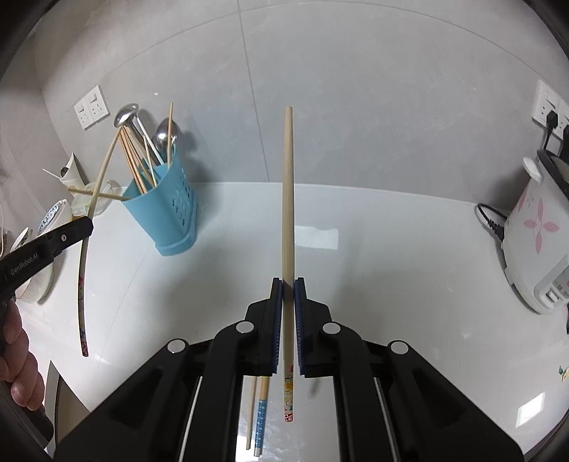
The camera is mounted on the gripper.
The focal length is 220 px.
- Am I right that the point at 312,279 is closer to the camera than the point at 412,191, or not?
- yes
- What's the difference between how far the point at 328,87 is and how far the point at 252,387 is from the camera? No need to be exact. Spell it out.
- sixty-eight millimetres
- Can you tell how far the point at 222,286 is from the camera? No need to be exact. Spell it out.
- three hundred millimetres
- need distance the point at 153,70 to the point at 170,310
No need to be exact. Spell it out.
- four hundred twenty-seven millimetres
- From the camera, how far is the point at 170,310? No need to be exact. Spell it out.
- two hundred seventy-seven millimetres
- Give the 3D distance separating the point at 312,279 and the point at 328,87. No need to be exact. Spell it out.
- two hundred eighty-three millimetres
